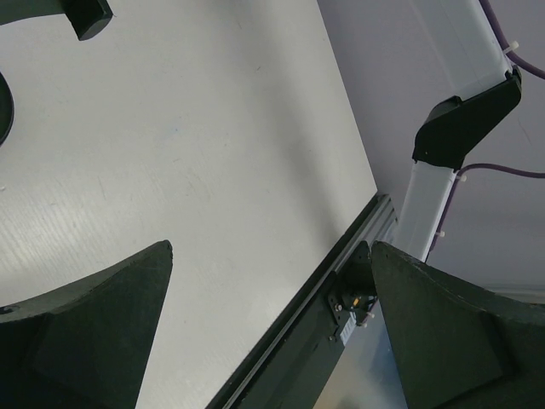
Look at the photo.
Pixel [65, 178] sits 0.302 m from the camera.
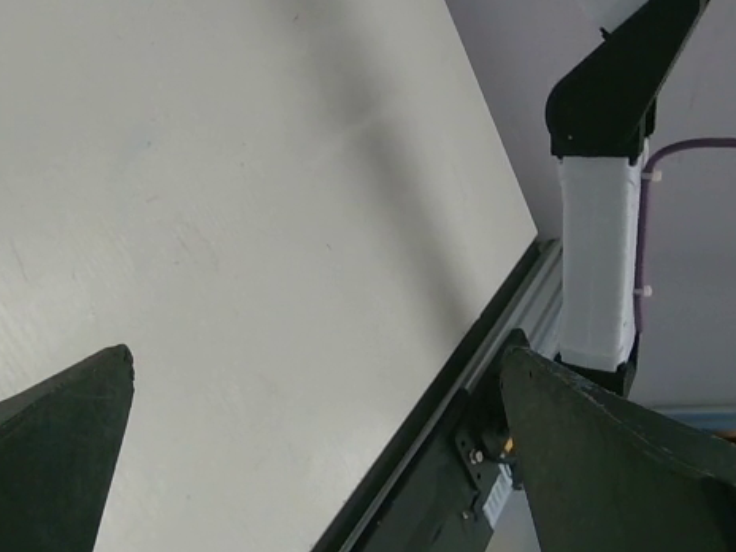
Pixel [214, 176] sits 0.431 m from the camera.
